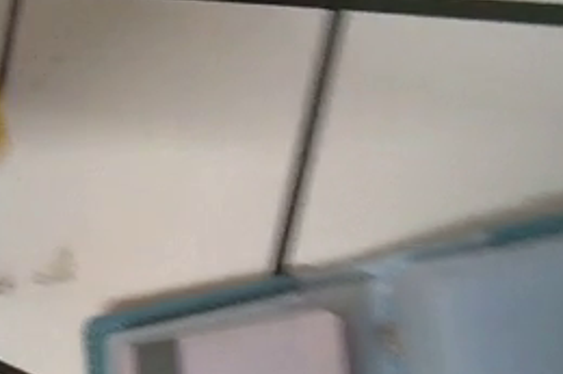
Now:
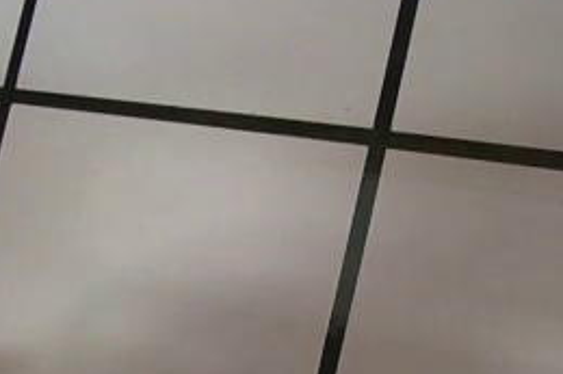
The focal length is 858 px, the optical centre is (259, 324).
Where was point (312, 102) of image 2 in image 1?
out of view
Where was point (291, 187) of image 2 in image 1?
out of view
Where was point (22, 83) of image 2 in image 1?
out of view
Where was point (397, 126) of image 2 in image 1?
out of view
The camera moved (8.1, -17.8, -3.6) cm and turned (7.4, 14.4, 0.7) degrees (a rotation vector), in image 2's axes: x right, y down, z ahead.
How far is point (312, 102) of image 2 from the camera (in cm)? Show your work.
In image 1: out of view, so can't triangulate
Depth ~ 19.0 cm
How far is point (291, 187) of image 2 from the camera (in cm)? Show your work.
In image 1: out of view, so can't triangulate
Depth ~ 19.0 cm
